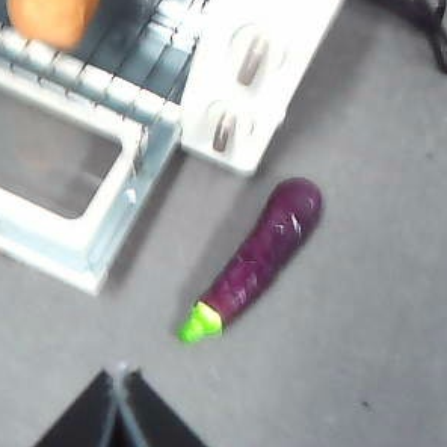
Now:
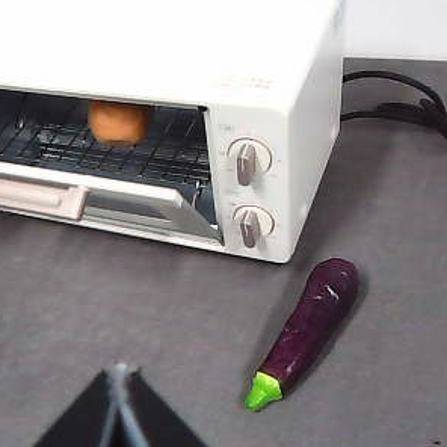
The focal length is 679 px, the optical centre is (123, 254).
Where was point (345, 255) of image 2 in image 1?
[309, 174]
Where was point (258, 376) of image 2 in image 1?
[199, 306]
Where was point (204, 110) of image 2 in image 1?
out of view
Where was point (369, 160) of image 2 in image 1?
[348, 54]
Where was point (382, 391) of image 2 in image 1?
[322, 340]
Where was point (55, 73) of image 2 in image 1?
out of view
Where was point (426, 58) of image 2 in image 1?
out of view
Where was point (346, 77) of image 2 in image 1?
out of view
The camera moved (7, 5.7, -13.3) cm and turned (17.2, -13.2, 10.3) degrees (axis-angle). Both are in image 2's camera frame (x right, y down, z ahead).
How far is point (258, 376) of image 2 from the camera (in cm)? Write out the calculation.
In image 1: (199, 306)
Lens distortion: small
With the camera's turn undone = (199, 306) rotated by (-17.2, 13.2, -10.3) degrees = (406, 500)
Parallax in x = 406 - 258 = 148 px
Pixels from centre = 406 - 123 = 283 px
Depth = (focal length * move right - pixels from centre * move ahead) / parallax = (679 * 7 - 283 * (-13.3)) / 148 = (4753 - (-3763.9)) / 148 = 8516.9 / 148 = 57.5 cm
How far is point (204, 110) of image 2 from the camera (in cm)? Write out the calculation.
In image 1: out of view, so can't triangulate
Depth ≈ 54.6 cm
